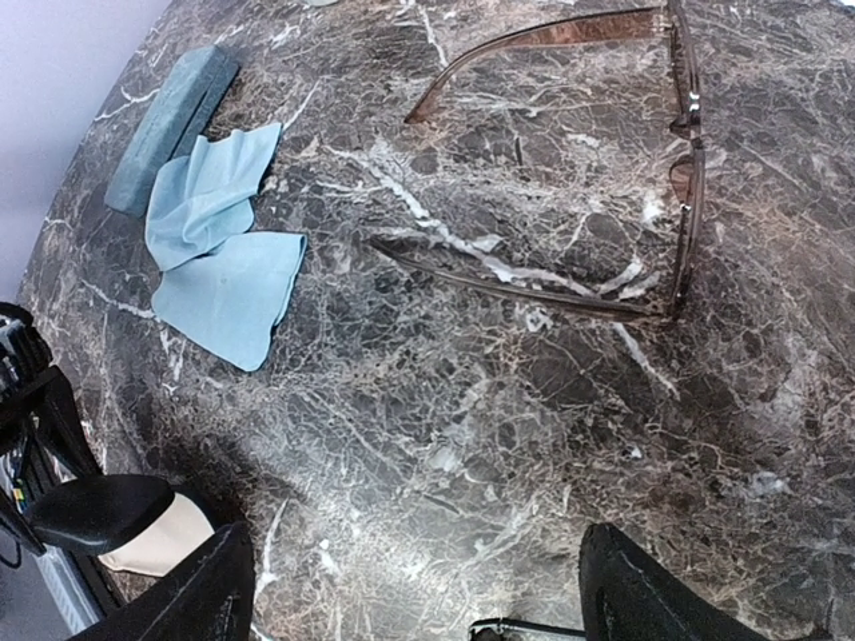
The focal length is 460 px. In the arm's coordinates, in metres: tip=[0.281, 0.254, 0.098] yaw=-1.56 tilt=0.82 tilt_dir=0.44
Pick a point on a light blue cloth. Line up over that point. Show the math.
Light blue cloth: at (227, 297)
Spot straight below the gripper: (507, 507)
Gap right in the picture ≈ -0.164 m
Gap up in the picture ≈ 0.111 m
Picture right, in the arm's axes = (cos(yaw), sin(yaw)) = (cos(-1.56), sin(-1.56)) = (0.011, -1.000)
Picture up, in the arm's axes = (-sin(yaw), cos(yaw)) = (1.000, 0.011)
Move = gap right × picture right + gap up × picture up = -0.164 × (0.011, -1.000) + 0.111 × (1.000, 0.011) = (0.109, 0.165) m
Target = tip + move = (0.281, 0.254) + (0.109, 0.165) = (0.390, 0.419) m
Length of the move = √(0.109² + 0.165²) = 0.198 m
Lined up before moving (within 0.02 m)? 0.198 ≥ 0.02, so no
